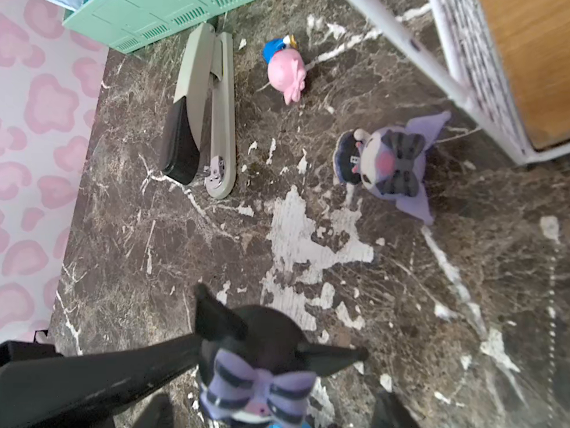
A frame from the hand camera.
Query: Which direction, left or right in the image, do you nudge the purple-hooded tiny toy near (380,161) to move it farther from the stapler?
Result: right
Query: If someone denied that the purple-hooded tiny toy is farther from the camera than the stapler, would they be right or wrong?
Result: right
Query: Suppose someone mistakenly exchanged the positions of the purple-hooded tiny toy and the stapler. Would the purple-hooded tiny toy end up on the left or right of the stapler from this camera's view?
Result: left
Query: Suppose a cable pulls the stapler and the purple-hooded tiny toy toward the lens at the same speed. Does the purple-hooded tiny toy arrive first?
Result: yes
